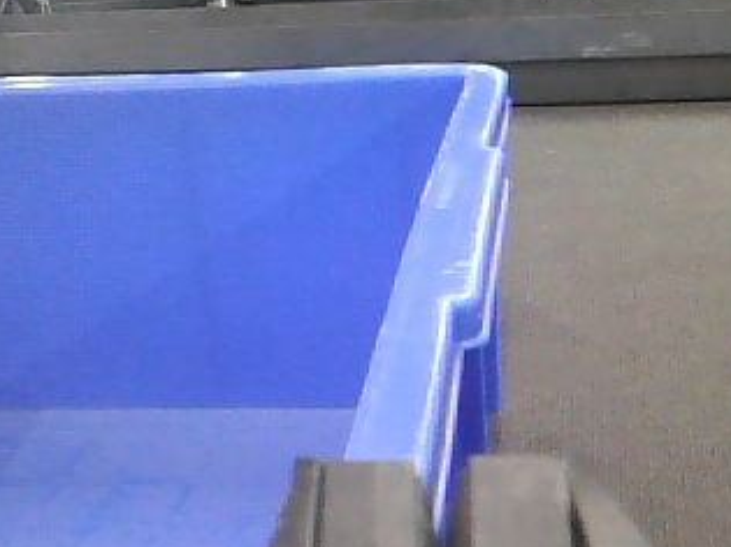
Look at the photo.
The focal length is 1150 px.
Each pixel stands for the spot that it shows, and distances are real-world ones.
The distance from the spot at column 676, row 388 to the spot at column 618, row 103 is 50.3 centimetres.
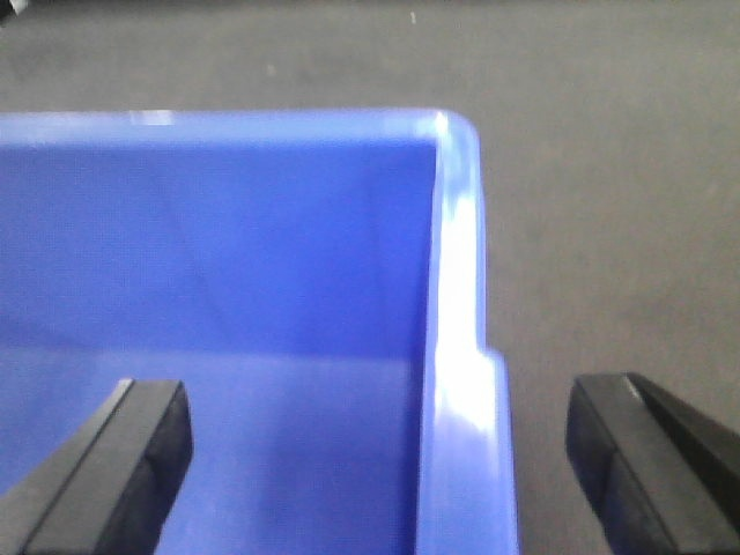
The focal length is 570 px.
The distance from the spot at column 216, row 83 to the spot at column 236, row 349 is 39.0 centimetres.
